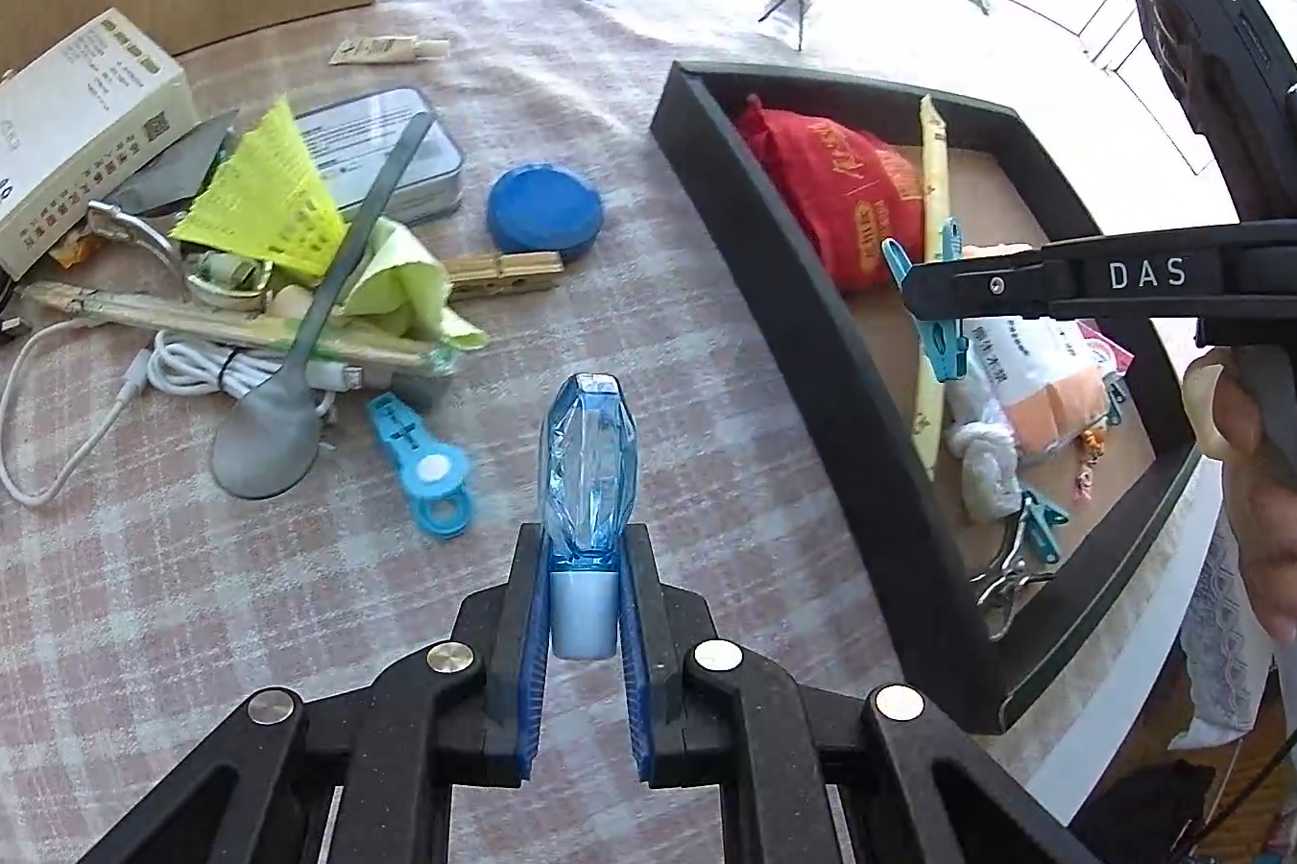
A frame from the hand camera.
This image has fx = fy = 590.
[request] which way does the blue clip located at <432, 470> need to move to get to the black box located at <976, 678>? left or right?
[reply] Right.
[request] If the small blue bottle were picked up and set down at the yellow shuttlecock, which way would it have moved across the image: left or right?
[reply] Left.
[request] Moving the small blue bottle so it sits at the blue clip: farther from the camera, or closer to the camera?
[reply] Farther.
